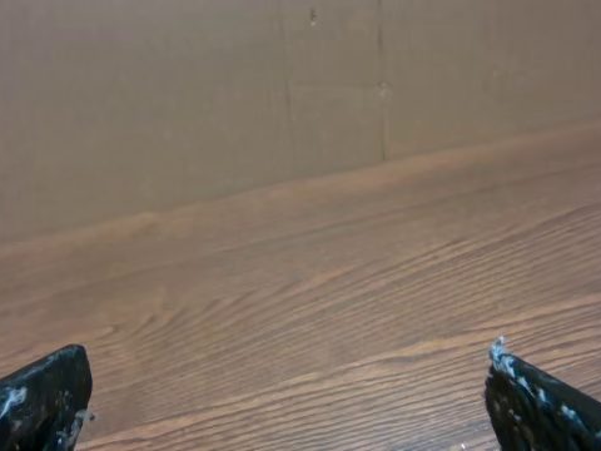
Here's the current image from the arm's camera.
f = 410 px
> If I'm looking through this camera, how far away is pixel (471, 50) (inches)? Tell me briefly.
From the viewpoint of this photo, pixel (471, 50) is 25.0 in away.
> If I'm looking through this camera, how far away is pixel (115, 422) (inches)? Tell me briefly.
From the viewpoint of this photo, pixel (115, 422) is 11.5 in away.
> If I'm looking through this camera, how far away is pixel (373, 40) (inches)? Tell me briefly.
From the viewpoint of this photo, pixel (373, 40) is 23.2 in away.
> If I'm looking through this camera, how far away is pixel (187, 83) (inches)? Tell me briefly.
From the viewpoint of this photo, pixel (187, 83) is 21.6 in away.
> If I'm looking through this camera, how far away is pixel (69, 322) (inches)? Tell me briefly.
From the viewpoint of this photo, pixel (69, 322) is 15.7 in away.
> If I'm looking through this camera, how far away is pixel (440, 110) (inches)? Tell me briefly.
From the viewpoint of this photo, pixel (440, 110) is 26.2 in away.
